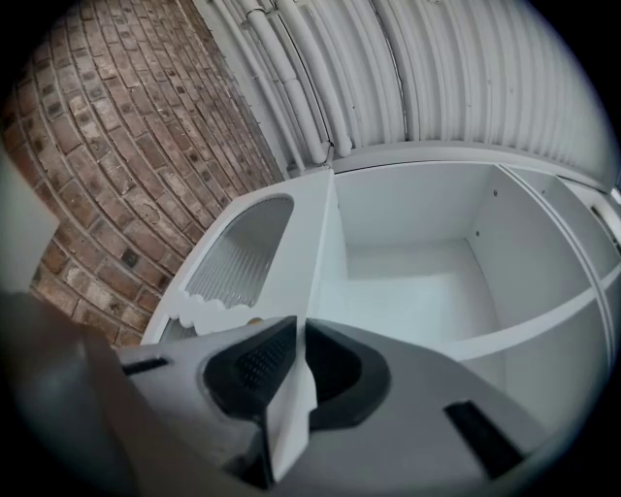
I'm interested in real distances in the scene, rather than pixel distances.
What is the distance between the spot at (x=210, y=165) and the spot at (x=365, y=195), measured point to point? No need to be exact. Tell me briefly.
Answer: Roughly 0.54 m in a straight line.
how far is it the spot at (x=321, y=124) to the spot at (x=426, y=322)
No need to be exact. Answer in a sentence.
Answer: I get 1.27 m.
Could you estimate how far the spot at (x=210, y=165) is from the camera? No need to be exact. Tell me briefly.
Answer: Roughly 0.44 m from the viewpoint.
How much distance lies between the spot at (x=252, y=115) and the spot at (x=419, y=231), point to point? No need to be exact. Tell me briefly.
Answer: Somewhere around 0.99 m.
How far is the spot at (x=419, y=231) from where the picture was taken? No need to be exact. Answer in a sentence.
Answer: I'd say 0.33 m.
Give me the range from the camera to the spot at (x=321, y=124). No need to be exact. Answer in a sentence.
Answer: Its depth is about 0.91 m.
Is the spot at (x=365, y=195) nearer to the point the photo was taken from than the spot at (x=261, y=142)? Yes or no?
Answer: yes
